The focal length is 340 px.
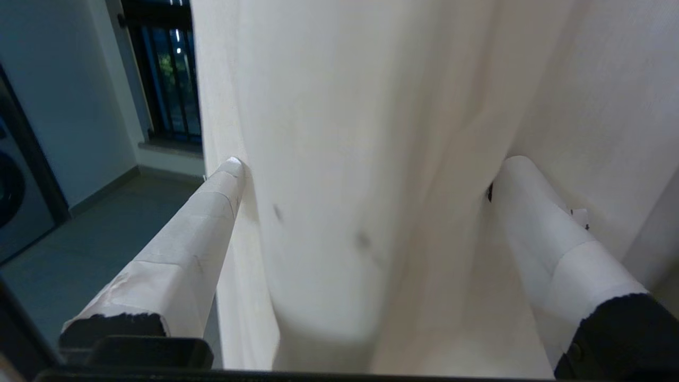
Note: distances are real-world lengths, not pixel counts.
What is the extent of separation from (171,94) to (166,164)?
1.589 feet

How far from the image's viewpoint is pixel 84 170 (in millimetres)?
2034

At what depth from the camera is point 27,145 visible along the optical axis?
1709mm

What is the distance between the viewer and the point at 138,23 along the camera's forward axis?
198.7 centimetres

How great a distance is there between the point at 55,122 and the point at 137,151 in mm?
579

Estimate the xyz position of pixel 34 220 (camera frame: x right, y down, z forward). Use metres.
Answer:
(-1.657, 0.151, 1.806)

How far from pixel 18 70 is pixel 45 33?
23.8 centimetres

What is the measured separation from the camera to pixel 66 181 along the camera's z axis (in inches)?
76.31

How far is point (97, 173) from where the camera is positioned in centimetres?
213.3

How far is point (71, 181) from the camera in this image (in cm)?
196.6

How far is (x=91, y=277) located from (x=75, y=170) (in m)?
0.70

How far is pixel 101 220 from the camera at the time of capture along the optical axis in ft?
6.68

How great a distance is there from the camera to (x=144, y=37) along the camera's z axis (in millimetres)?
2035

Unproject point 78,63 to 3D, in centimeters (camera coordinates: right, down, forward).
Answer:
(-148.1, -72.4, 188.0)
